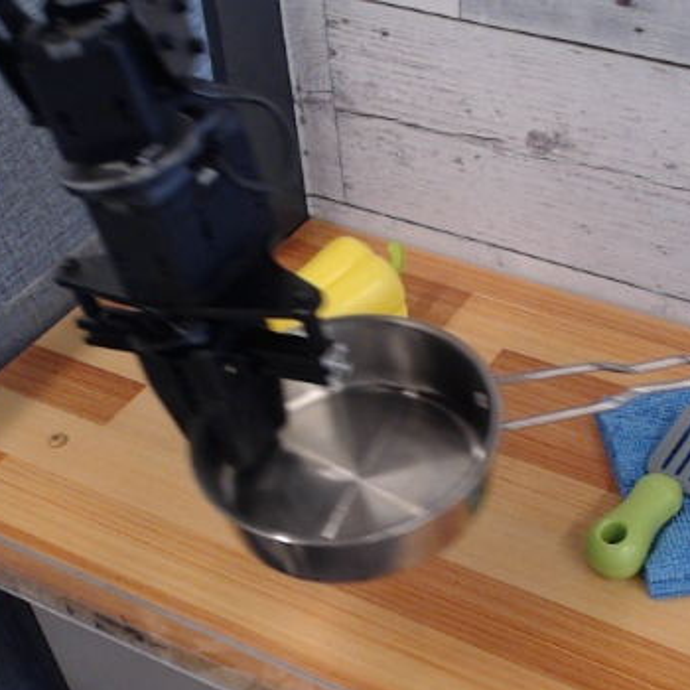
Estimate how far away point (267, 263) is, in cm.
36.7
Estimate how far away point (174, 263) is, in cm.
34.6
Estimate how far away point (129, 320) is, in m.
0.393
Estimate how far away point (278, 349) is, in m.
0.363
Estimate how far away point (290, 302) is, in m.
0.348
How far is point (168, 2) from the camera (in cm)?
32.7
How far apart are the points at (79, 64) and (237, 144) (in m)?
0.057
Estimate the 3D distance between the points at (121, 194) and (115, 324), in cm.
7.5
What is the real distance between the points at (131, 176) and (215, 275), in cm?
4.4
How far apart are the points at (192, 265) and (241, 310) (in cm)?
2.0
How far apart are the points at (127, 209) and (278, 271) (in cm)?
4.8
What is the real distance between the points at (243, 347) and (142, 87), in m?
0.083
